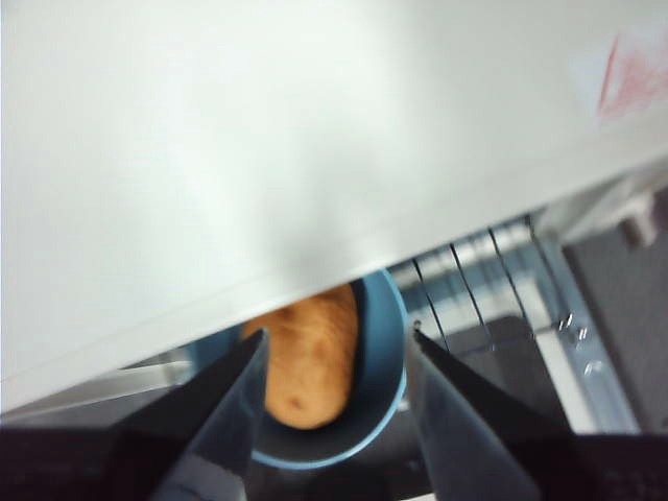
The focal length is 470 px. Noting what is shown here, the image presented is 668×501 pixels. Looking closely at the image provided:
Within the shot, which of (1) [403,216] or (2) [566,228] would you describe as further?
(2) [566,228]

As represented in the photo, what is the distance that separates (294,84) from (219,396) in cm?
11.8

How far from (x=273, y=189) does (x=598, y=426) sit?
0.273m

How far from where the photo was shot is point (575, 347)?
0.317 metres

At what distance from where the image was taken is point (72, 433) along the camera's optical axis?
0.057 metres

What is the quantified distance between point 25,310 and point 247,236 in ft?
0.362

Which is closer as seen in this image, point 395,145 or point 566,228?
point 395,145

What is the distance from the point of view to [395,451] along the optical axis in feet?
1.136

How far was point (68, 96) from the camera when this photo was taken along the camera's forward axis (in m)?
0.203

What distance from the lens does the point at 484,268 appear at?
1.023ft

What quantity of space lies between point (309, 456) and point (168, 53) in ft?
0.637

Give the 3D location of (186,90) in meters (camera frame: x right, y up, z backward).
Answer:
(-0.061, 0.062, -0.185)

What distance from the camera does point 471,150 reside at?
14.9 cm

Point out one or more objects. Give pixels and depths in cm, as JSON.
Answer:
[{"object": "bowl", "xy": [381, 346], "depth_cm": 26.3}, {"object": "orange-brown potato", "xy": [308, 365], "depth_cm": 23.8}]

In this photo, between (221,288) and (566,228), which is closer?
(221,288)

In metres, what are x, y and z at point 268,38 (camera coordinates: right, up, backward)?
(-0.027, 0.078, -0.174)

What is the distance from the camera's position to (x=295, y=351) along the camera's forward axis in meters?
0.239

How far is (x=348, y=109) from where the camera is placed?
0.163 metres
